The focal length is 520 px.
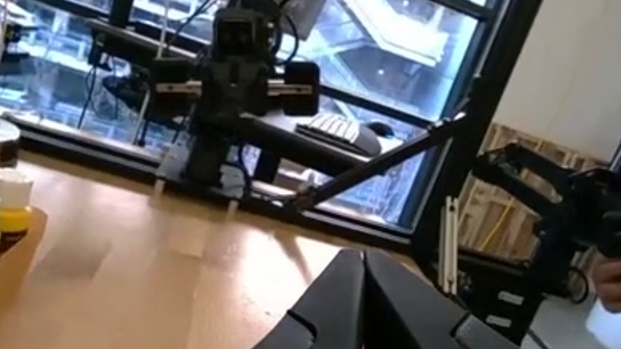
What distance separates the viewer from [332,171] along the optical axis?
1.140m

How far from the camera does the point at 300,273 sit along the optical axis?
0.619 metres

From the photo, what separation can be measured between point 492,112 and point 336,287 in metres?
0.748

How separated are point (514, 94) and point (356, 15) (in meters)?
1.150

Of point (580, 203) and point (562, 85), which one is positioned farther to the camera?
point (562, 85)

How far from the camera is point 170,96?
578mm

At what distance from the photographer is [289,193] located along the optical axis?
0.856 meters

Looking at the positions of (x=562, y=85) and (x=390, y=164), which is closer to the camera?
(x=390, y=164)

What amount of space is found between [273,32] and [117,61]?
0.768 meters

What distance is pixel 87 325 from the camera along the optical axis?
0.396 m

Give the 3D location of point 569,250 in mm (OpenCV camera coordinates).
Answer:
(433, 129, 862)

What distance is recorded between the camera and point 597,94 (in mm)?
3270

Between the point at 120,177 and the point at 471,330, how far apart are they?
2.342ft

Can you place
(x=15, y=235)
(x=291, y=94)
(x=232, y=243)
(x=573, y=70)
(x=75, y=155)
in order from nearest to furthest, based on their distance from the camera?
(x=15, y=235), (x=291, y=94), (x=232, y=243), (x=75, y=155), (x=573, y=70)

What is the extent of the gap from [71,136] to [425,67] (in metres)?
3.099

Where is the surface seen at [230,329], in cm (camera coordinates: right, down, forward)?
(-7.1, 13.8, 45.7)

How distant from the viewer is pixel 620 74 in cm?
322.3

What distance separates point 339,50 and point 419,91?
625 mm

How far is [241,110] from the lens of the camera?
559 mm

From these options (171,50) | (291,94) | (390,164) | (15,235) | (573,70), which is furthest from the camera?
(573,70)

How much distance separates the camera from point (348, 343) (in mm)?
66

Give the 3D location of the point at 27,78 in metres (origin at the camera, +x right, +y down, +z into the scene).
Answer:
(-1.762, -0.596, 3.207)

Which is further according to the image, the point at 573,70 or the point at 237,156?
the point at 573,70
